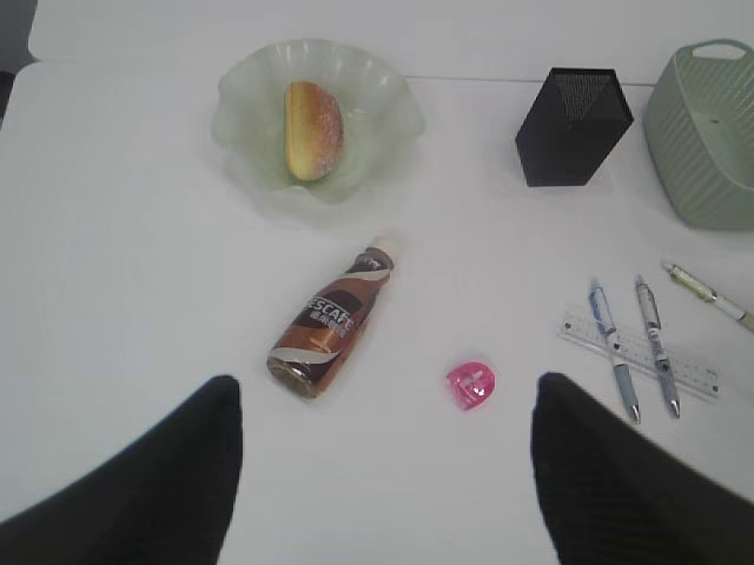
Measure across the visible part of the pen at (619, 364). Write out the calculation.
Physical size ≈ 14.3 cm
Opposite edges: (592, 283), (639, 422)
Apparent size = sqrt((639 - 592)^2 + (422 - 283)^2) = 147 px
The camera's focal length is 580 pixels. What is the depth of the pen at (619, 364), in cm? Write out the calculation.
Depth = focal length * physical size / apparent size = 580 * 14.3 / 147 = 56.4 cm
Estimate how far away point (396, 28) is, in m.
0.755
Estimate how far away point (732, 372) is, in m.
0.582
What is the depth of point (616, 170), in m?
0.691
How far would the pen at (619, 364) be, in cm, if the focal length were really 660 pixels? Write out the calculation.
Depth = focal length * physical size / apparent size = 660 * 14.3 / 147 = 64.2 cm
